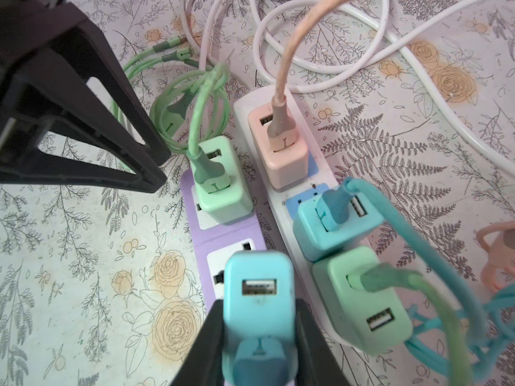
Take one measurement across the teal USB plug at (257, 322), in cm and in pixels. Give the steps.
True size ≈ 2.4 cm
Edge pixels: (224, 322), (294, 322)
Size in the image = 294 - 224 = 70 px
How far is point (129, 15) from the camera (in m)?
0.288
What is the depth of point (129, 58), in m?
0.266
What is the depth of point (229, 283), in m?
0.084
